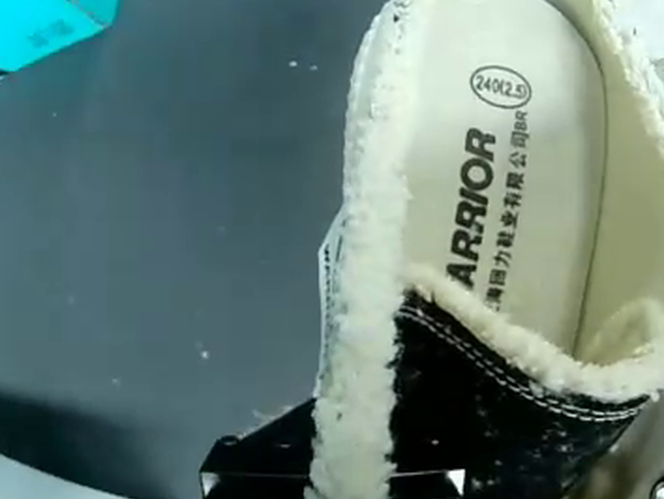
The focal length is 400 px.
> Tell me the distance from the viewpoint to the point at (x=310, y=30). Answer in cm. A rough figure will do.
Roughly 23 cm from the viewpoint.
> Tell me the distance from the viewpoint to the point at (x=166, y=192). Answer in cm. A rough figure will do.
Roughly 24 cm from the viewpoint.
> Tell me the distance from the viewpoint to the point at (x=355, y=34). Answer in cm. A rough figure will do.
Roughly 23 cm from the viewpoint.
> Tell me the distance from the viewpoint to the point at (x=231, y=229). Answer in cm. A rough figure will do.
Roughly 24 cm from the viewpoint.
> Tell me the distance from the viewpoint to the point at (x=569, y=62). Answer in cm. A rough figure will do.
Roughly 14 cm from the viewpoint.
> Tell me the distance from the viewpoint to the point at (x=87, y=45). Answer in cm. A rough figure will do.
Roughly 25 cm from the viewpoint.
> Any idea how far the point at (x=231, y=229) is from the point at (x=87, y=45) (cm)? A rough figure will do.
approx 21 cm
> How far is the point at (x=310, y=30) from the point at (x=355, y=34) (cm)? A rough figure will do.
About 3 cm, straight-line.
